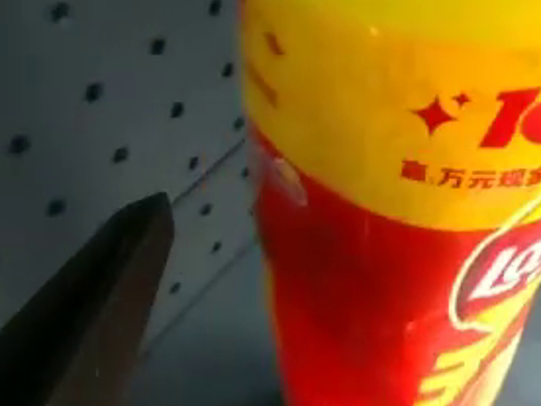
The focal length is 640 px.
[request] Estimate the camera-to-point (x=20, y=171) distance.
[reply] 0.179 metres
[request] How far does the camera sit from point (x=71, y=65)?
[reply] 0.177 metres
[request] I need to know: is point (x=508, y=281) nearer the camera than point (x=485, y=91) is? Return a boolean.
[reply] False
